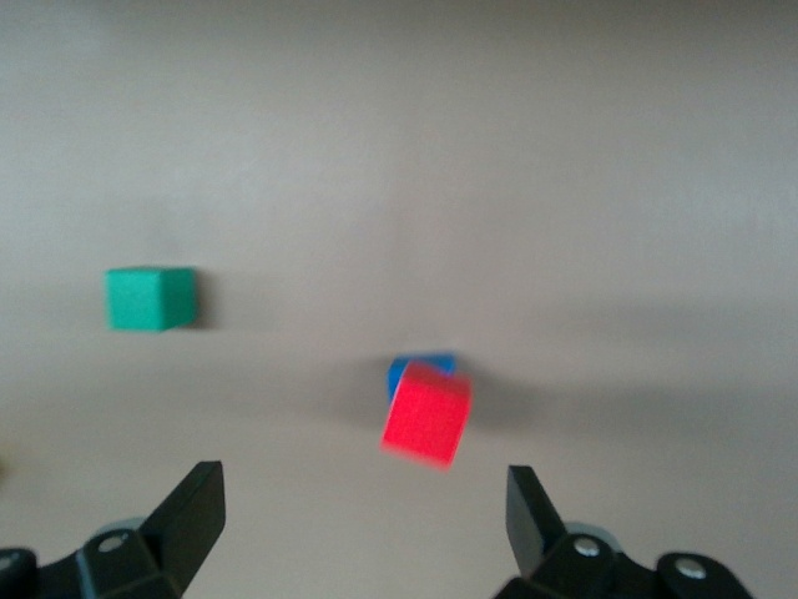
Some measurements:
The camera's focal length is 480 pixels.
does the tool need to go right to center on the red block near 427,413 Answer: yes
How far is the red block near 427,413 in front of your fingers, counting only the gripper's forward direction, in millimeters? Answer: 151
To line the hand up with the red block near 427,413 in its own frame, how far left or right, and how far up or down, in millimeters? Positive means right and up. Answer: (29, -32)
